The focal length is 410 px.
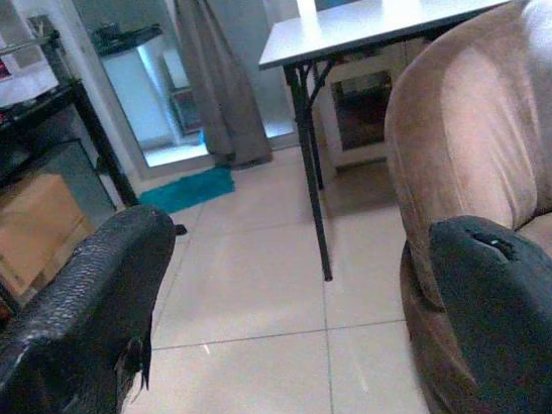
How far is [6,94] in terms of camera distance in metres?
1.369

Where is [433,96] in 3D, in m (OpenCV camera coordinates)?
(0.250, -0.175, 0.654)

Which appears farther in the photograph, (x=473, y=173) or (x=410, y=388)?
(x=410, y=388)

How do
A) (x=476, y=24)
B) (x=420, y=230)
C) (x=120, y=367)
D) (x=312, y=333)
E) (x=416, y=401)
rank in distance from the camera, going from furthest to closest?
(x=312, y=333), (x=416, y=401), (x=476, y=24), (x=420, y=230), (x=120, y=367)

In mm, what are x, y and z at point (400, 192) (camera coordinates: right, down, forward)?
(183, -21, 612)

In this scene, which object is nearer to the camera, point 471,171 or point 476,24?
point 471,171

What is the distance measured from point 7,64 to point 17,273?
2.249 ft

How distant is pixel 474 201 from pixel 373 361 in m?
0.584

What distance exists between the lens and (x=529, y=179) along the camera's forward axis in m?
0.716

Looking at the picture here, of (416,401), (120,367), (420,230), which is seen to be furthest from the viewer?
(416,401)

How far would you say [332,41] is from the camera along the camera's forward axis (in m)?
0.929

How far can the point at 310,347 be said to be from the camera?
43.05 inches

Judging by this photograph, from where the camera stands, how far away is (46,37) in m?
1.430

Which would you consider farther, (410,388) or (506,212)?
(410,388)

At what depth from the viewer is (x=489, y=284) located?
0.077 metres

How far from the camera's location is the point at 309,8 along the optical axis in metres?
1.407

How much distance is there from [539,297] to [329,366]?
3.437 feet

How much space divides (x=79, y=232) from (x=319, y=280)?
2.980 ft

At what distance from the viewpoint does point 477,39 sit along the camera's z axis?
0.728 meters

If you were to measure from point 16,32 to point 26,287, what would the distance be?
852mm

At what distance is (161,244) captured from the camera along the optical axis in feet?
0.306

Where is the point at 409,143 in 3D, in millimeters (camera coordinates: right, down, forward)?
(200, -94, 620)

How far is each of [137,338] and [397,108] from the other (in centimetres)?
66.7
